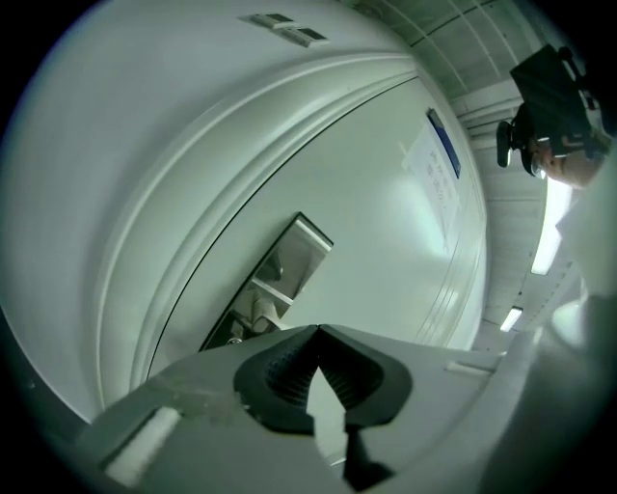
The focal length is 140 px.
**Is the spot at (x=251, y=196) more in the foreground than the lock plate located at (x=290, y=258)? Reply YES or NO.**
YES

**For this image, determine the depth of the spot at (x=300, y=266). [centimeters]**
about 20.1 cm

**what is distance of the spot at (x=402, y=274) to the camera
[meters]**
about 0.306 m

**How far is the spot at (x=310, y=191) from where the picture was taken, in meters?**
about 0.195 m

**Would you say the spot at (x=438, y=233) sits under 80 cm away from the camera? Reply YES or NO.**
YES

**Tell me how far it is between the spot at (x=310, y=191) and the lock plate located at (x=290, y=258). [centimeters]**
about 9.7 cm

